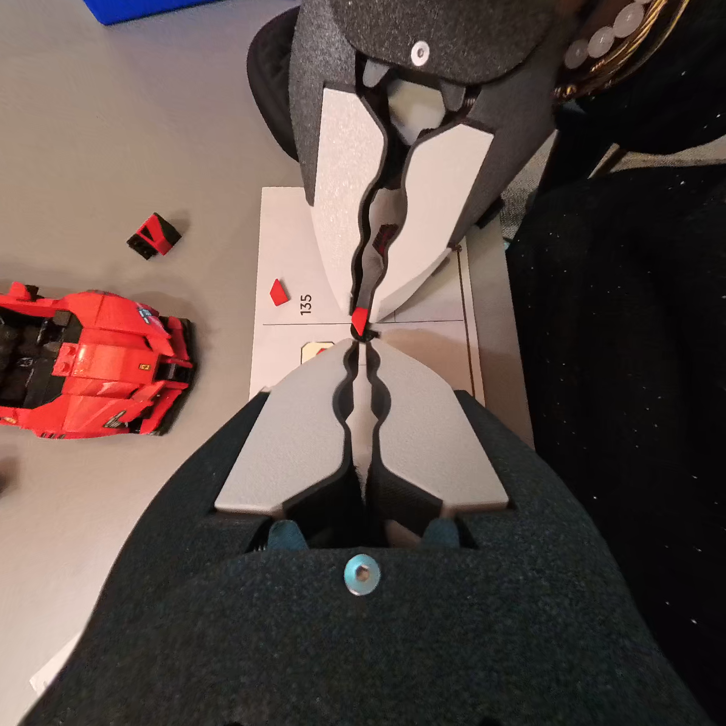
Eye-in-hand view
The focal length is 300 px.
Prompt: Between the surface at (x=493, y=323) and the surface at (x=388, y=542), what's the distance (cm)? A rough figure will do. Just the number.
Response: 13

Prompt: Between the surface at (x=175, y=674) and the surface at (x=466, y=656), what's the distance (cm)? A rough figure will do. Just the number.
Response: 4

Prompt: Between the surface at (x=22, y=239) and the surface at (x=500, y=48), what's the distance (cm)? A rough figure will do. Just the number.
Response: 27

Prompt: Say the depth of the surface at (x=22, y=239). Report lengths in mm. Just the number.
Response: 186

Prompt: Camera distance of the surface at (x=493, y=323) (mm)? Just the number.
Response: 175

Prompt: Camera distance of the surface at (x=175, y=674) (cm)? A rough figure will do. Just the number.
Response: 4

